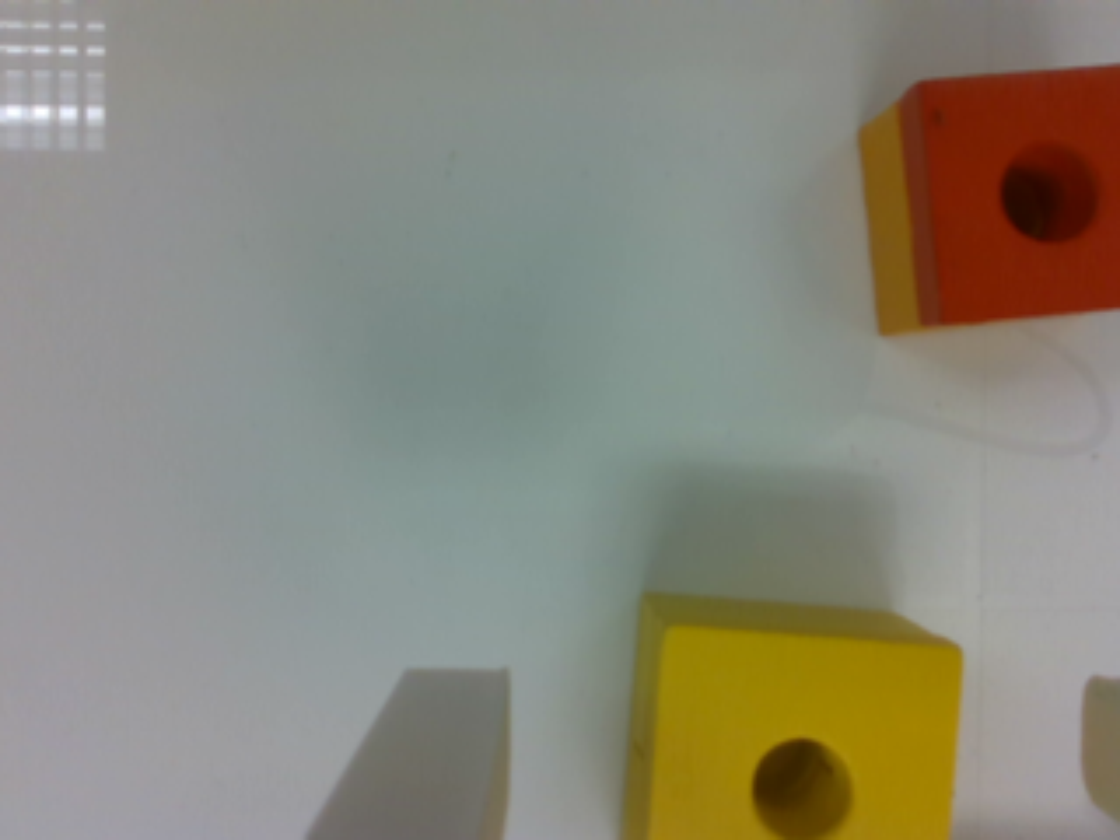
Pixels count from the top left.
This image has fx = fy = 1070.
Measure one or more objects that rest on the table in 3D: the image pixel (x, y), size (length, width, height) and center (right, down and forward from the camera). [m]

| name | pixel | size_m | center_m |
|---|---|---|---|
| yellow block | [890, 232] | [0.038, 0.005, 0.016] | [0.058, -0.035, 0.194] |

